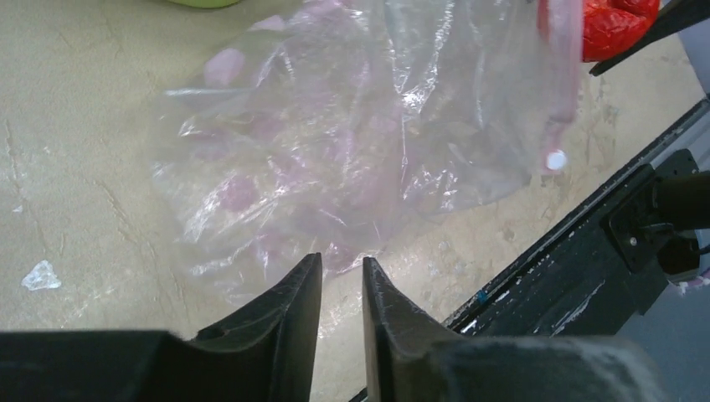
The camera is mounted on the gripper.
Prompt: is the spot at <362, 107> nearer to camera compared to the spot at <128, 314>
Reply YES or NO.
Response: NO

Prompt: Determine the additional camera distance of the spot at <454, 297> over the spot at <81, 220>.
Response: 9.4 centimetres

Prompt: Out of the spot at <542, 301> and the spot at <225, 162>, which one is the farther away?
Response: the spot at <542, 301>

